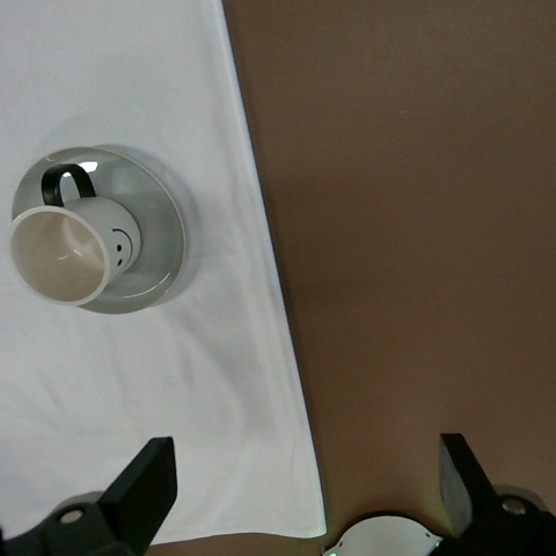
jaw tip to the mug distance ... 445 mm.
wrist-cam gripper alignment to the gray plate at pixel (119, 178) ... Left 212 mm / up 129 mm.
fingertip move to the dark handle ... Left 246 mm / up 125 mm / forward 259 mm.
TCP approach distance the gray plate ... 318 mm.
